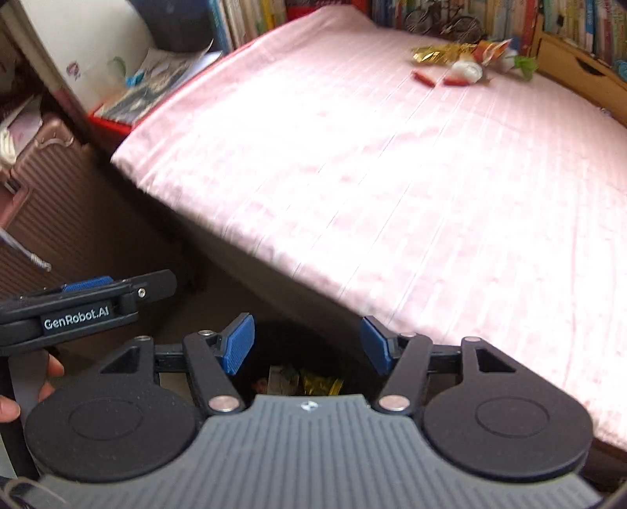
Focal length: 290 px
- What's the depth of pixel [203, 219] in this frame?
- 0.294 m.
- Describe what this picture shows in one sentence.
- A black and grey gripper with blue tips is held beside a bed with a pale pink cover, with a suitcase on the left, rows of books at the back and some colourful small items on the far part of the bed.
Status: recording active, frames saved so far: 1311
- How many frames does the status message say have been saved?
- 1311 frames
- Give the depth of the bin located at [298, 352] relative to the camera.
- 0.532 m.
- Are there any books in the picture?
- Yes, there are.
- Tell me which of the wrappers located at [446, 53] and pixel [261, 62] sits nearer to the lens.
- The wrappers located at [446, 53].
- What is the distance between the bin located at [298, 352] and the wrappers located at [446, 53], measured point to point?
- 0.602 m.
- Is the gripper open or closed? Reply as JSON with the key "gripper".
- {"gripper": "open"}
